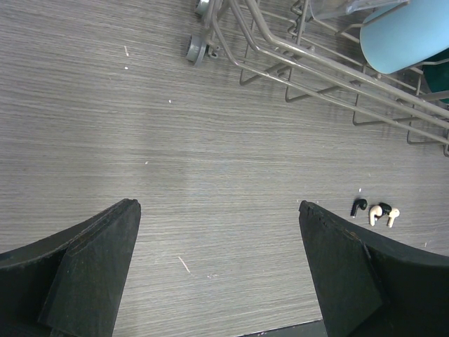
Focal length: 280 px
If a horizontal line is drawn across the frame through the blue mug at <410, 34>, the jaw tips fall below it.
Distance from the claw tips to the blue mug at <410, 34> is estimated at 30.5 centimeters.
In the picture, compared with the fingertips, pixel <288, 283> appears lower.
